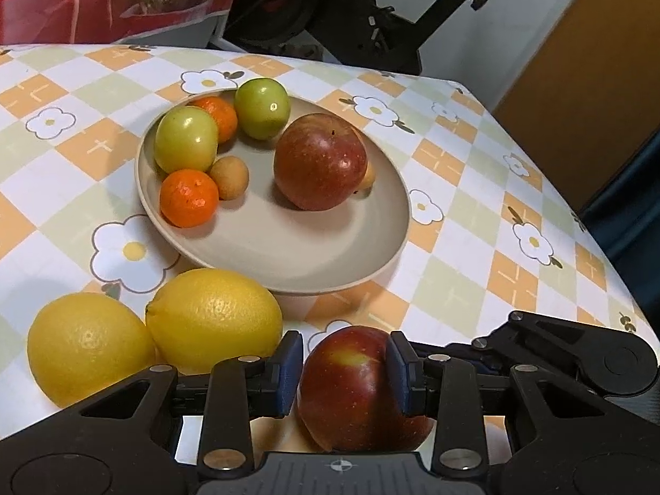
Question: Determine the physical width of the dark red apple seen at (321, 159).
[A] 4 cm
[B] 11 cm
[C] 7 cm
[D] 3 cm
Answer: C

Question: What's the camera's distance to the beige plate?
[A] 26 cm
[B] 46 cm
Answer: A

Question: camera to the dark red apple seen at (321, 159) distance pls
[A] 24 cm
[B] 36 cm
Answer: A

